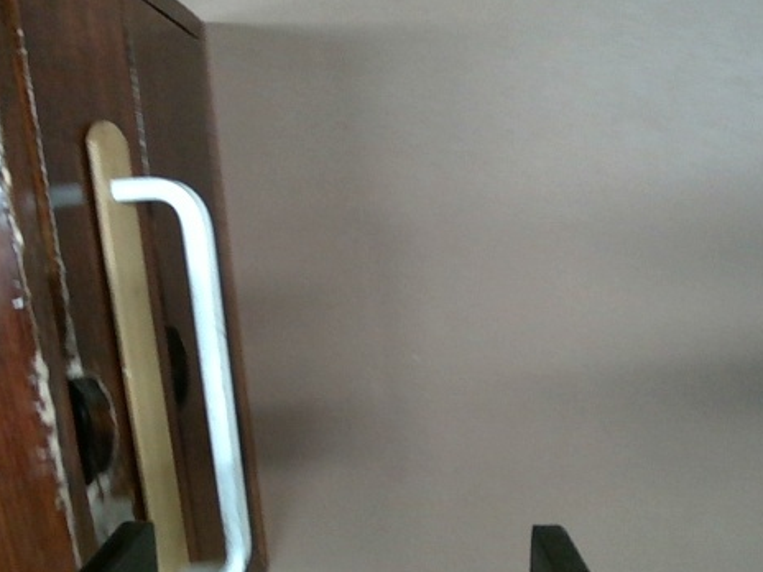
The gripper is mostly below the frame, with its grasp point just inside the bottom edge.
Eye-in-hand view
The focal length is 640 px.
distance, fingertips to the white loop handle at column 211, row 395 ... 9.6 cm.
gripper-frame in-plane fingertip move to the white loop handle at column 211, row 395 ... Left: 5.4 cm / up: 2.8 cm.
